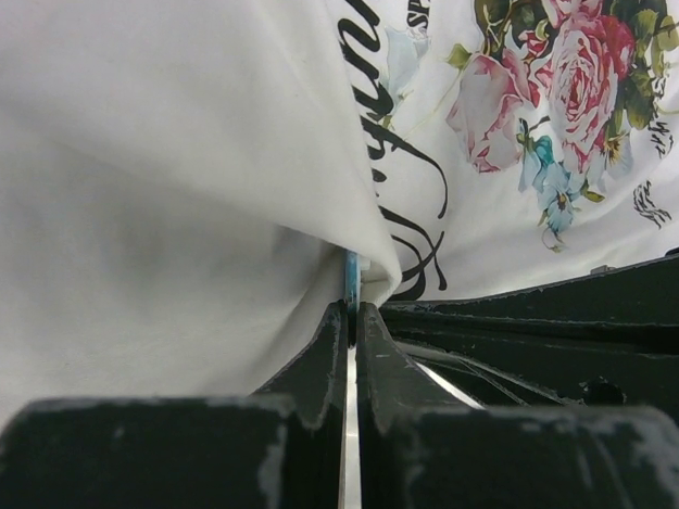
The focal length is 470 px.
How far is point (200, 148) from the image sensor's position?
12.1cm

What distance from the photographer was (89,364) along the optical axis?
0.400 feet

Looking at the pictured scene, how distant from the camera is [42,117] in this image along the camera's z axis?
104 millimetres

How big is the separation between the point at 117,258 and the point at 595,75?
236 millimetres

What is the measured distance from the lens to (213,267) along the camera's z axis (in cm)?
13.6

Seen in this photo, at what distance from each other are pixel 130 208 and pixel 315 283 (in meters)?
0.062

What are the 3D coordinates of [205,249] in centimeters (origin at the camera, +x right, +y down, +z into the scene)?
(-3.7, -0.1, 13.4)

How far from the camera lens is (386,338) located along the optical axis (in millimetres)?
111

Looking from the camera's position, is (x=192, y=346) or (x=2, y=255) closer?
(x=2, y=255)

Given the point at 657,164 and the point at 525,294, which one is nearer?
the point at 525,294

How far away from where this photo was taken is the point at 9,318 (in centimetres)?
11.0

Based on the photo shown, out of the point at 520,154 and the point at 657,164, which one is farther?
the point at 657,164

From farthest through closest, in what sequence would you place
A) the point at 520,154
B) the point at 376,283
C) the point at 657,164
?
the point at 657,164 > the point at 520,154 > the point at 376,283

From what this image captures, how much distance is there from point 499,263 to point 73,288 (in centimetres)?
17.2

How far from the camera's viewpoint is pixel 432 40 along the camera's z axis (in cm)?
16.4

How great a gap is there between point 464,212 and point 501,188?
2.5 centimetres

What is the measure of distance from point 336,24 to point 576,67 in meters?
0.140

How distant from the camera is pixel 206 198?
126 millimetres

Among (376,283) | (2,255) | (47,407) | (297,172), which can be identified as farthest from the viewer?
(376,283)

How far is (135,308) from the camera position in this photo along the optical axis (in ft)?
0.415

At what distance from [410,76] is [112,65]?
9.5 centimetres

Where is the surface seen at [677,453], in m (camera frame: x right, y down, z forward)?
(0.023, 0.013, 0.030)

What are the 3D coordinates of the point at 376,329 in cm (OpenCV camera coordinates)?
(0.9, 1.9, 11.7)
